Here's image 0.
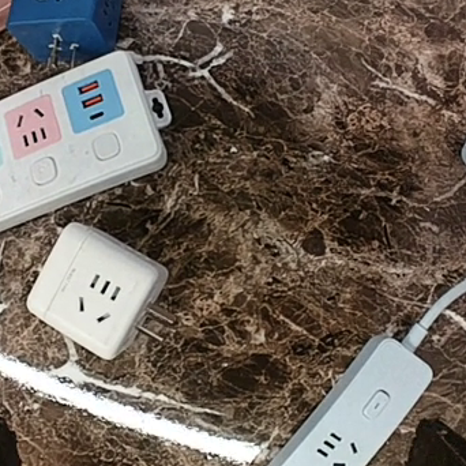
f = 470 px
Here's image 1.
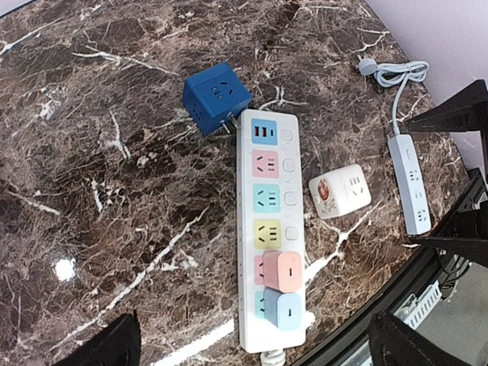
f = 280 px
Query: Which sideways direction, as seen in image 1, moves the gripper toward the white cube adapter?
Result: right
